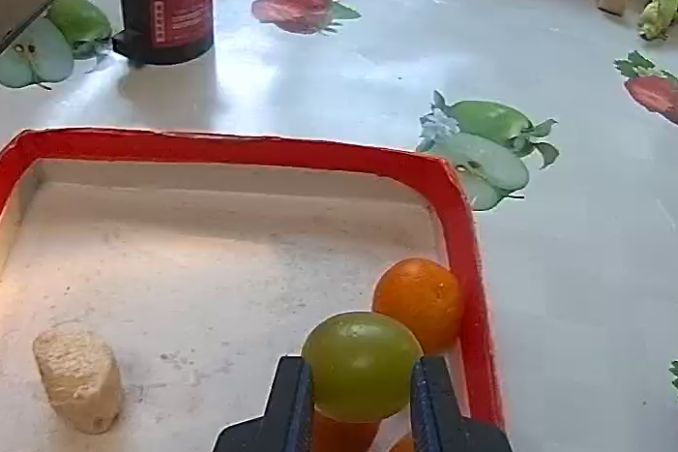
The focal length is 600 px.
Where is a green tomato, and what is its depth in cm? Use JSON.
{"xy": [359, 356], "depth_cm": 12.6}
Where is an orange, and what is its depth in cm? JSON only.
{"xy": [418, 290], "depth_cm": 21.2}
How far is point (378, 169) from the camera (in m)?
0.265
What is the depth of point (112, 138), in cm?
24.9
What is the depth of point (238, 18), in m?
0.382
